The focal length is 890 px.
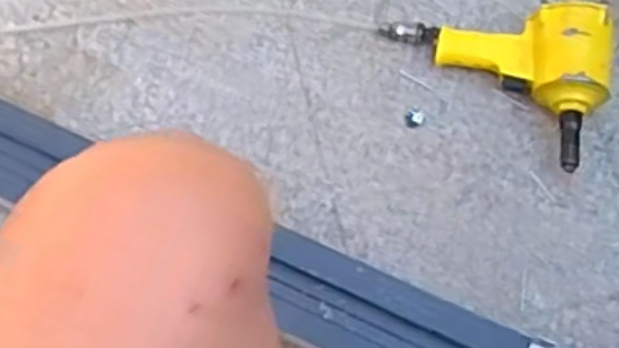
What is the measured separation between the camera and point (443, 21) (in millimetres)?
1016

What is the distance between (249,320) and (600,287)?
0.591m

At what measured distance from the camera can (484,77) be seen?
38.92 inches

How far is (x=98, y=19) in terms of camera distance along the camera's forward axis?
1028 millimetres

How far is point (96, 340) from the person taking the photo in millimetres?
379

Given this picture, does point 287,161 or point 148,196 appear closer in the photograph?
point 148,196

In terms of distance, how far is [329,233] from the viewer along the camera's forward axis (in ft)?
3.039

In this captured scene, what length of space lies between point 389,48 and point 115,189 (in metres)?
0.649

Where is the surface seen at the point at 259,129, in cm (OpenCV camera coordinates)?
(-5.4, -4.9, 97.3)

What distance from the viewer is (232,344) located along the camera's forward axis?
396mm

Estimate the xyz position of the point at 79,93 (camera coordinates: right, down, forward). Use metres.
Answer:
(-0.250, -0.089, 0.993)

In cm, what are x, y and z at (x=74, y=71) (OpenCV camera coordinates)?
(-25.8, -11.4, 100.2)

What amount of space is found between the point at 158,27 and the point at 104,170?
2.118 ft

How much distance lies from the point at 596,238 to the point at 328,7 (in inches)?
15.72

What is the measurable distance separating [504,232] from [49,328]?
0.623m

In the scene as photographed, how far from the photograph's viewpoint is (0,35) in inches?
40.32

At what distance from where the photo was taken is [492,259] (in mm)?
910

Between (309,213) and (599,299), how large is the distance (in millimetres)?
307

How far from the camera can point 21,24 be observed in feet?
3.372
